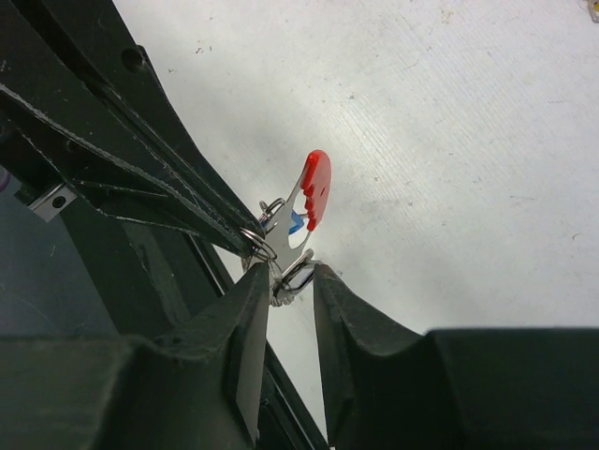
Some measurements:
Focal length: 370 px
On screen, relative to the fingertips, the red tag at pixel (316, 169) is higher.
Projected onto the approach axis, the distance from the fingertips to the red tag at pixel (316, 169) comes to 6.1 cm.
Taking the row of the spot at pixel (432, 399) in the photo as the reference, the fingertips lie above it.
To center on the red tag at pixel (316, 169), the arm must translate right.
